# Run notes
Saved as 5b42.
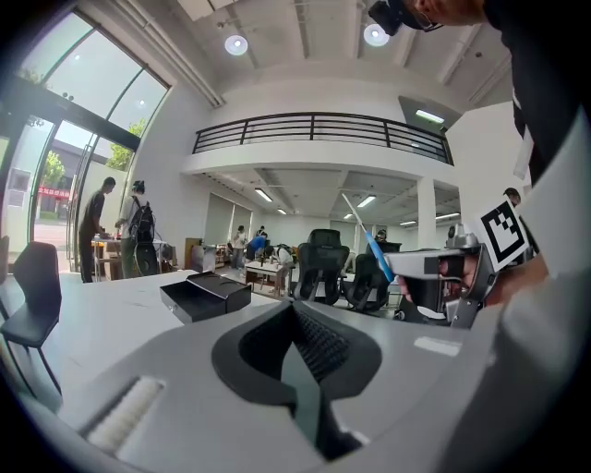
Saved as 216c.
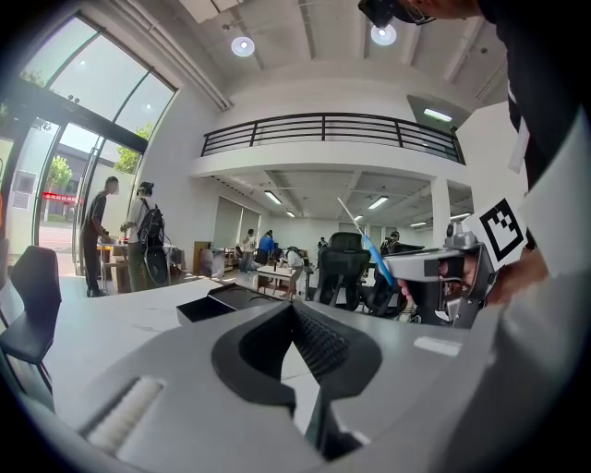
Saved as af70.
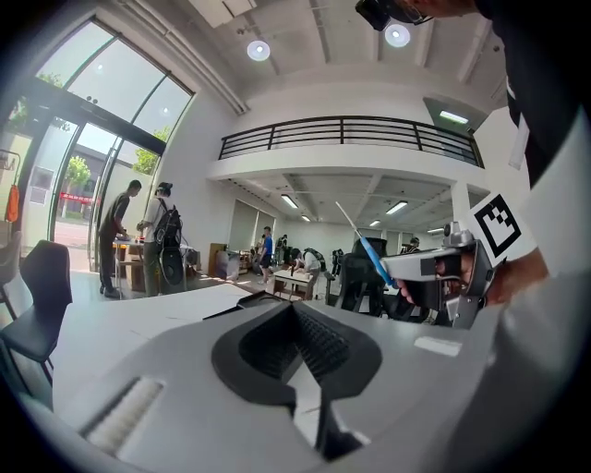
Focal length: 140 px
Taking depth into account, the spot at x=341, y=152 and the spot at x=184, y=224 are 3.60 m apart.
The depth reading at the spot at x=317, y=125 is 2.51 m.
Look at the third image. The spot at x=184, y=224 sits 2.75 m from the camera.
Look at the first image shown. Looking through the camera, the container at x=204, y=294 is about 0.48 m away.
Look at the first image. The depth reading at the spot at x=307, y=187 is 4.12 m.
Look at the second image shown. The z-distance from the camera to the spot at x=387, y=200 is 3.97 m.
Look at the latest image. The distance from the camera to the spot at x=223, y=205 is 3.84 m.
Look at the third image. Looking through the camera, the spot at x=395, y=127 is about 1.99 m away.
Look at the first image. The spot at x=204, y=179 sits 3.66 m from the camera.
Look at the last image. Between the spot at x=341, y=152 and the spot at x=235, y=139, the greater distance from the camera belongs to the spot at x=235, y=139.
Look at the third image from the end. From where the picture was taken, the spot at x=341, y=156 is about 2.18 m away.
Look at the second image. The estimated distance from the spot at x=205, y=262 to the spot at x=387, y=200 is 5.83 m.
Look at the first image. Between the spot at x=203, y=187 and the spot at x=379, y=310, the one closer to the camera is the spot at x=379, y=310.
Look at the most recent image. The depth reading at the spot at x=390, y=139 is 2.03 m.
